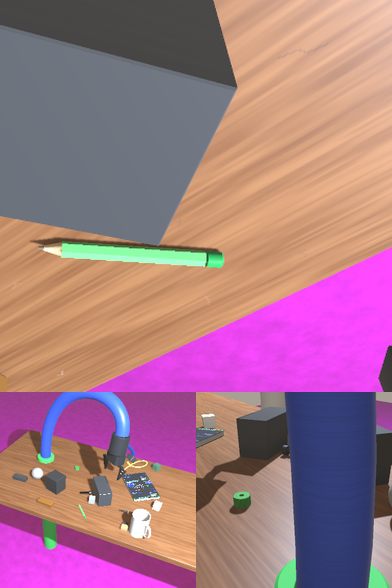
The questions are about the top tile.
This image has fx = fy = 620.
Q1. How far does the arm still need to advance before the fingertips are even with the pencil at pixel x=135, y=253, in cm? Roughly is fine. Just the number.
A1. 17

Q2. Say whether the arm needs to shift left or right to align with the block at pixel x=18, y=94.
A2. left

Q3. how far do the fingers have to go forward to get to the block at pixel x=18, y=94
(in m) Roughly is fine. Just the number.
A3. 0.08

